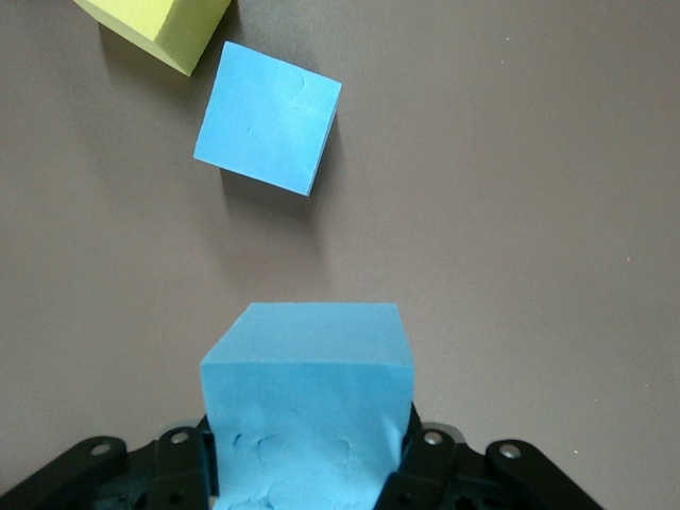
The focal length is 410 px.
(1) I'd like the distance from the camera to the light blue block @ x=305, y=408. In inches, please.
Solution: It's roughly 4.6 inches from the lens.
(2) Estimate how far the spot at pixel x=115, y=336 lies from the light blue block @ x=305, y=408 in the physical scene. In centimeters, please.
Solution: Estimated: 21.4 centimeters.
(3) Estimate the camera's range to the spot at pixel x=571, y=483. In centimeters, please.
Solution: Estimated at 9.5 centimeters.
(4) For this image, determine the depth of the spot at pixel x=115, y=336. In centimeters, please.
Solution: Approximately 27.5 centimeters.
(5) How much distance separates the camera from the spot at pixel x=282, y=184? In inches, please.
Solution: It's about 8.3 inches away.
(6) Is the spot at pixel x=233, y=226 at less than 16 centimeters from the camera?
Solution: No
